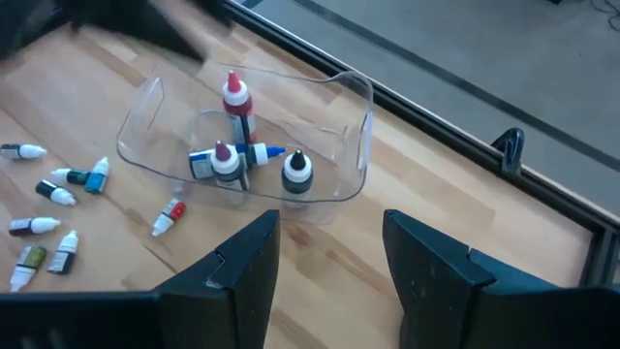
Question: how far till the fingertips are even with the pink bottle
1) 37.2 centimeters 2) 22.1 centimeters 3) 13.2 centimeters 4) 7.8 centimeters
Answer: 2

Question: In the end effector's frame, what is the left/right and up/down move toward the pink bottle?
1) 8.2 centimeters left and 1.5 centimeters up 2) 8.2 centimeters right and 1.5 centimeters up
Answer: 1

